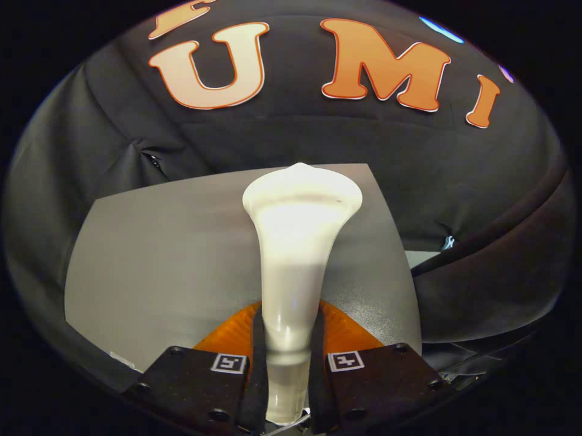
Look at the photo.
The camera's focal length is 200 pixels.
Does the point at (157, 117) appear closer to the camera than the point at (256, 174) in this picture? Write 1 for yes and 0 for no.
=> 0
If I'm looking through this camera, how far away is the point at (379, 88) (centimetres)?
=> 34.7 cm
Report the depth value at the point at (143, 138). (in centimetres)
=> 56.4 cm
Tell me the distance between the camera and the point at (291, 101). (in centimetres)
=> 44.6 cm
